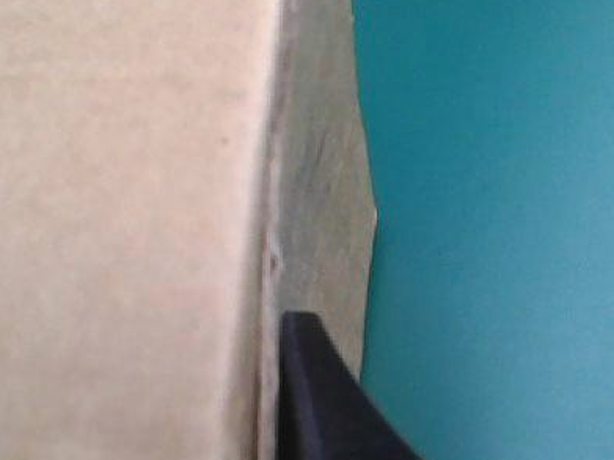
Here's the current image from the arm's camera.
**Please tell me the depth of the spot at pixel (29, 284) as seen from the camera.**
approx. 0.086 m

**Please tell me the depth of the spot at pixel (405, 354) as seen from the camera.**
approx. 0.262 m

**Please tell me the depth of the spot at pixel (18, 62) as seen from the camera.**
approx. 0.100 m

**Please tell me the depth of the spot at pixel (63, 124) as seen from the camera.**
approx. 0.095 m

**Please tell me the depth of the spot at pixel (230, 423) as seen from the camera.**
approx. 0.081 m

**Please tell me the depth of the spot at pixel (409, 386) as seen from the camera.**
approx. 0.257 m

